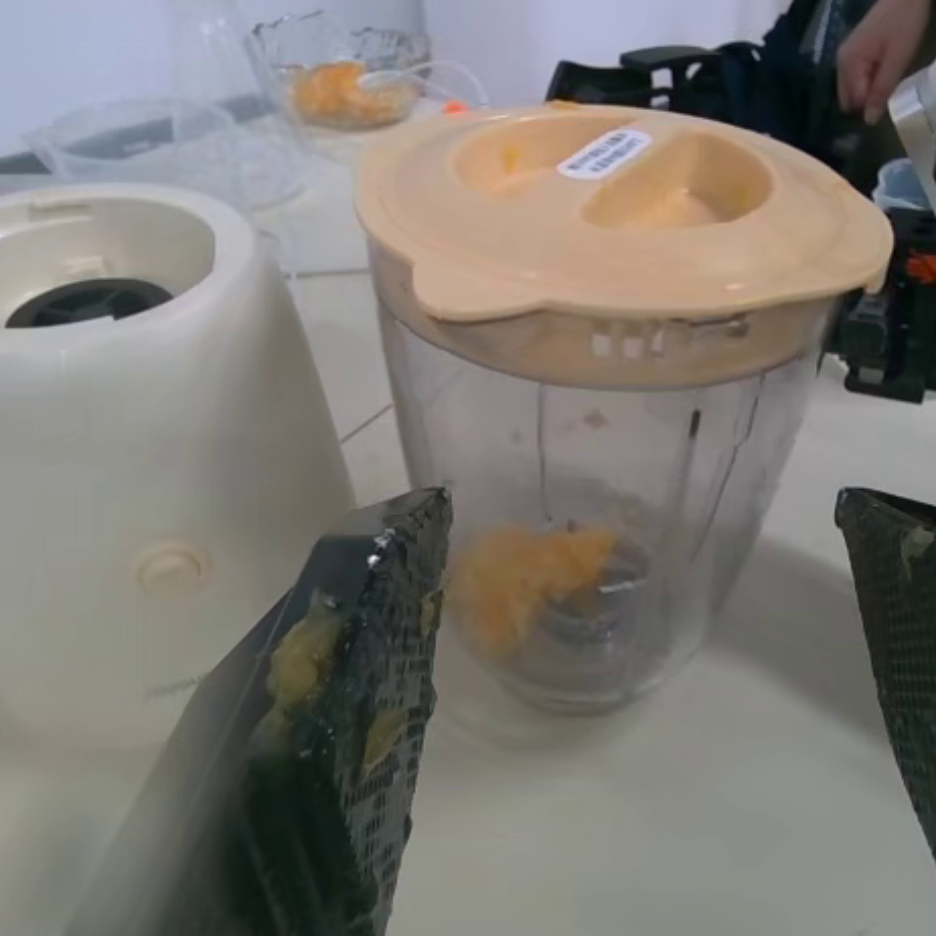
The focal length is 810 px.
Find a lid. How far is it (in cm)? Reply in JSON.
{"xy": [600, 211], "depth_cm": 18.7}
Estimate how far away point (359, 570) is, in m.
0.072
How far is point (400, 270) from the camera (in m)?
0.170
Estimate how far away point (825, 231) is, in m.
0.182
